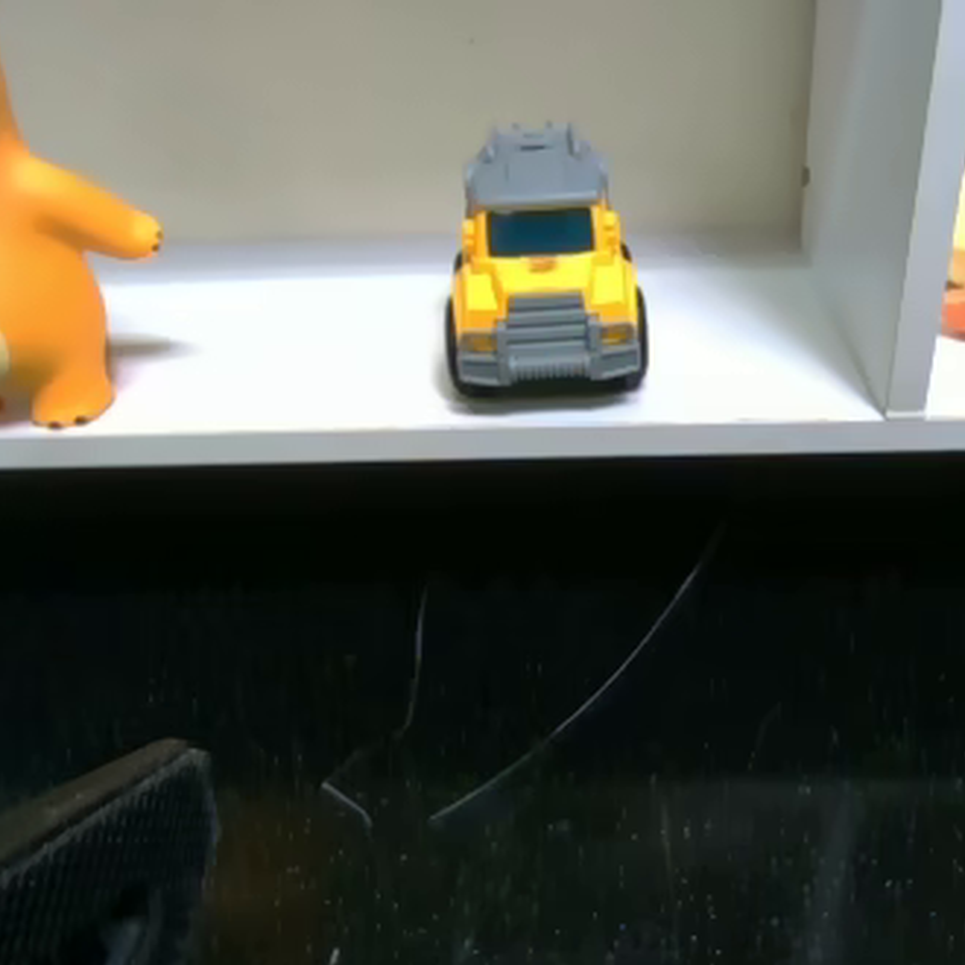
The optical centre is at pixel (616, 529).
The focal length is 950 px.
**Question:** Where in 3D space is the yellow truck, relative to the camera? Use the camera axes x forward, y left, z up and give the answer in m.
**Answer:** [0.282, 0.022, 0.061]

